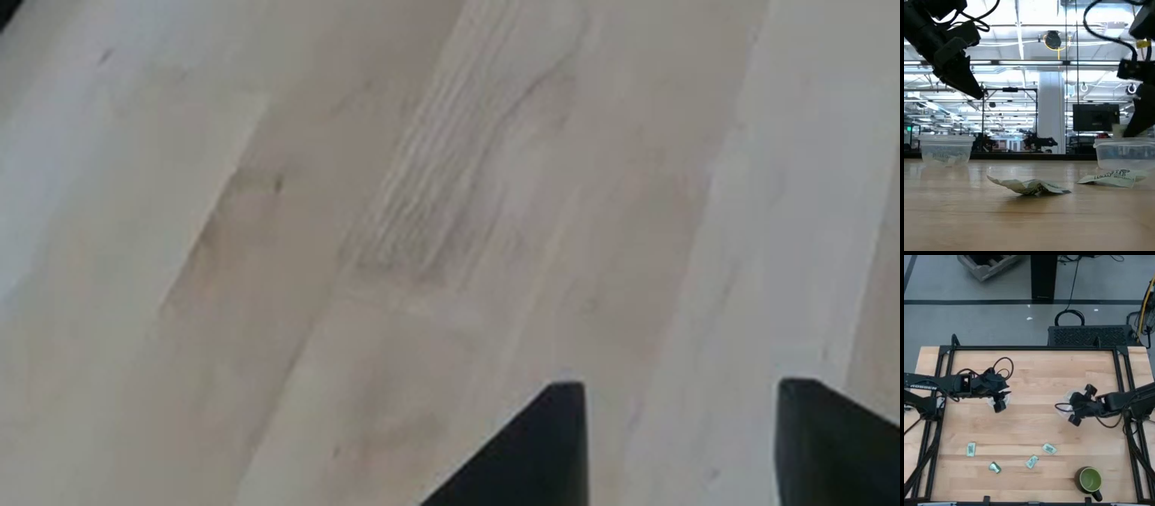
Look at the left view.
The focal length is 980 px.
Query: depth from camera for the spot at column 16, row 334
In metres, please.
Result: 0.300 metres
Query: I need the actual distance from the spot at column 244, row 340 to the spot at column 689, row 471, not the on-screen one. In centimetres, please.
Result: 12.6 centimetres
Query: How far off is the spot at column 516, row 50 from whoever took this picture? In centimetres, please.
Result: 30.3 centimetres
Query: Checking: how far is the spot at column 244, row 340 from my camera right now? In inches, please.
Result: 11.0 inches
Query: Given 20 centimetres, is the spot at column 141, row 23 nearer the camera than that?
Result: no
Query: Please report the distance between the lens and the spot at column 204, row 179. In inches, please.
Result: 12.2 inches
